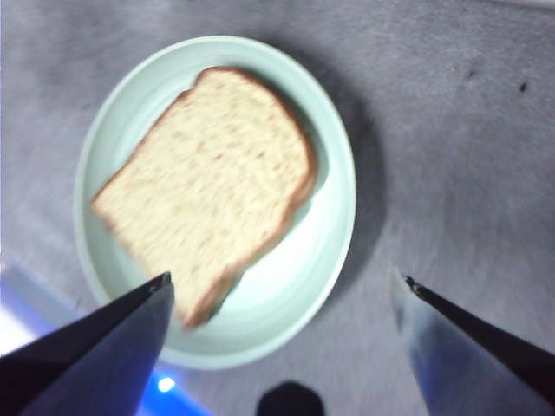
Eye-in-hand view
Operator: I need the actual distance from the spot at 414,172 to the spot at 239,300, not the on-screen one. Give it in inches.
Robot: About 5.2 inches
Operator: closer one? the spot at 28,132 / the spot at 239,300
Robot: The spot at 239,300
Operator: Depth comparison between the spot at 414,172 and the spot at 71,15: which is farther?
Robot: The spot at 71,15
Operator: camera-to-spot at 120,185 minus camera-to-spot at 484,77, in inches?
Robot: About 2.7 inches
